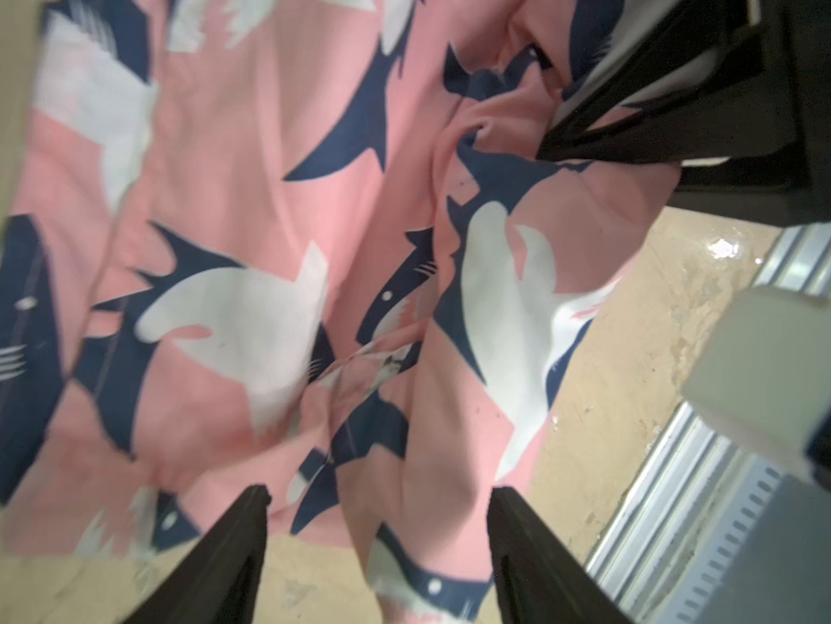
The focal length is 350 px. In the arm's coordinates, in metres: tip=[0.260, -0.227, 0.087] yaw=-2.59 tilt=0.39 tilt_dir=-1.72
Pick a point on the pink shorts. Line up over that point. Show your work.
Pink shorts: pixel (277, 218)
Going straight down, the gripper lands at: (365, 441)
Error right in the image ≈ -0.026 m
Error up in the image ≈ 0.074 m
Image right, in the arm's axes = (cos(yaw), sin(yaw)) = (cos(-2.59), sin(-2.59)) = (-0.852, -0.524)
Image up, in the arm's axes = (-sin(yaw), cos(yaw)) = (0.524, -0.852)
Move = error right * image right + error up * image up = -0.026 * (-0.852, -0.524) + 0.074 * (0.524, -0.852) = (0.061, -0.049) m
New position = tip + move = (0.260, -0.227) + (0.061, -0.049) = (0.321, -0.276) m
Distance to move = sqrt(0.061^2 + (-0.049)^2) = 0.078 m
Lined up before moving (within 0.02 m)? 0.078 >= 0.02, so no
